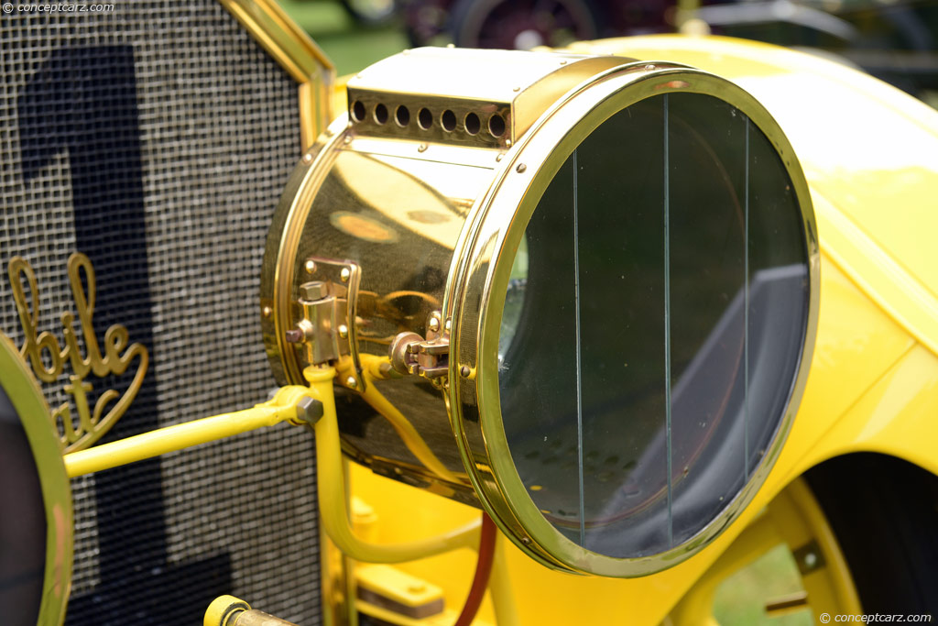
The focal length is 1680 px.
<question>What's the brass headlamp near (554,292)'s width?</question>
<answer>26.5 cm</answer>
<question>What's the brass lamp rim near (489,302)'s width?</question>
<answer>24.9 cm</answer>
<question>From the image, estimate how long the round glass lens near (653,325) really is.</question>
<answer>26.1 cm</answer>
